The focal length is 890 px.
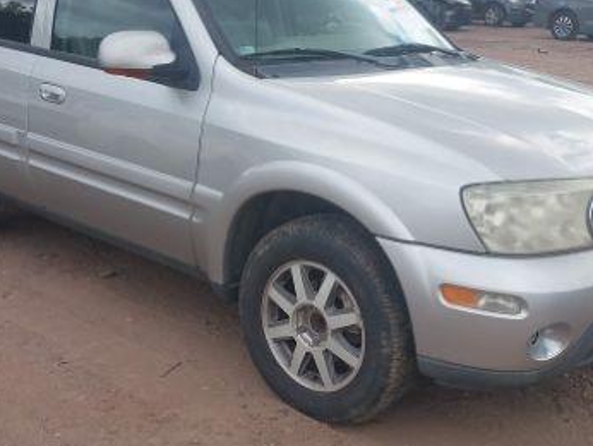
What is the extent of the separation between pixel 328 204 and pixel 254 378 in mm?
921

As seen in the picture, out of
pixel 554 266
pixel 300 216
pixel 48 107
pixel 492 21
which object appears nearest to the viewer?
pixel 554 266

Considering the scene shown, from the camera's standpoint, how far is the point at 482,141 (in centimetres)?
306

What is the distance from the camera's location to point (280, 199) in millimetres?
3475

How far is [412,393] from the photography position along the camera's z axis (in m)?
3.67

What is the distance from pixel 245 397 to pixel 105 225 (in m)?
1.13

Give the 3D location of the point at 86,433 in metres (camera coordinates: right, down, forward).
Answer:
(-0.78, 0.78, 3.33)

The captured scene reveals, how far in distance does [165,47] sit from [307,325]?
125 centimetres

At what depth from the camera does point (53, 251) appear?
17.3 feet

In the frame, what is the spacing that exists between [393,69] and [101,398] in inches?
72.4

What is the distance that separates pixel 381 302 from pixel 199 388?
1.04 metres

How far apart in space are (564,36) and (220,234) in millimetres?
19855

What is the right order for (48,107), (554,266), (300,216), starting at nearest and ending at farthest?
1. (554,266)
2. (300,216)
3. (48,107)

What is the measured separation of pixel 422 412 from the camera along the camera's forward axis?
11.6ft

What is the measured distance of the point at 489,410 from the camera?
3.55 m

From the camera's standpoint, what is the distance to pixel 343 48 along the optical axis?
3.97 m

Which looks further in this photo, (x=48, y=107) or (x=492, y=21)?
(x=492, y=21)

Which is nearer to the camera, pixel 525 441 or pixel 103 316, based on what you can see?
pixel 525 441

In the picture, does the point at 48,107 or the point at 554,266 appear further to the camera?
the point at 48,107

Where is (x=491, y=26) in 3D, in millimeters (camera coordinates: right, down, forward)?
(5825, -5879, 26617)

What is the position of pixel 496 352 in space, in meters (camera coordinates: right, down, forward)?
(0.65, 0.42, 2.91)

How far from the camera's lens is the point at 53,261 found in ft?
16.8

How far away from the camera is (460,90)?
359 cm
